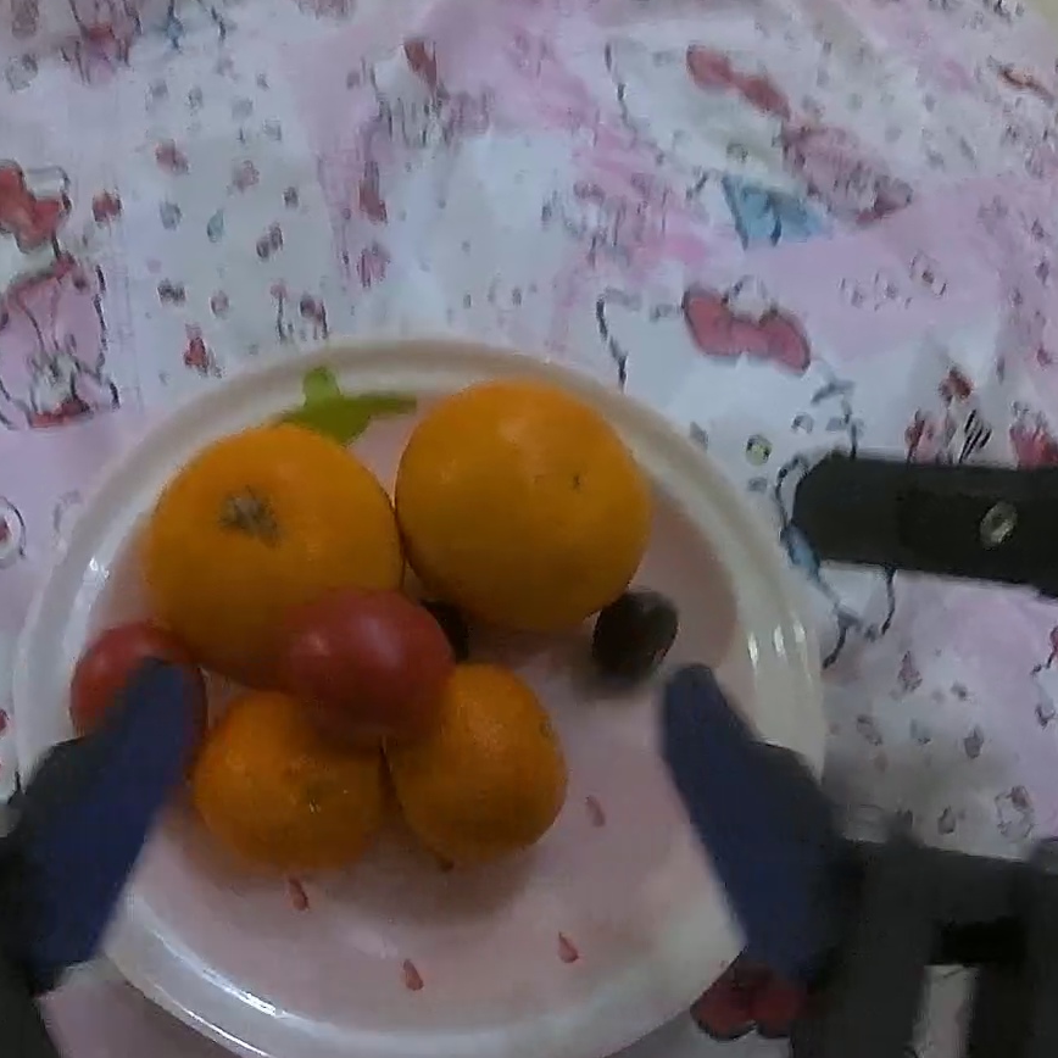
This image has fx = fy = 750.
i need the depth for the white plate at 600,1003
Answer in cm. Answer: 13.0
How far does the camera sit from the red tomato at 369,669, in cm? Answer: 13.7
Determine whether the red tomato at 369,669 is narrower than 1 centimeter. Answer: nope
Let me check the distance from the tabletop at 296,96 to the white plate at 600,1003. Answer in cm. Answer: 30.8
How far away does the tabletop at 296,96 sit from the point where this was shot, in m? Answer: 0.266
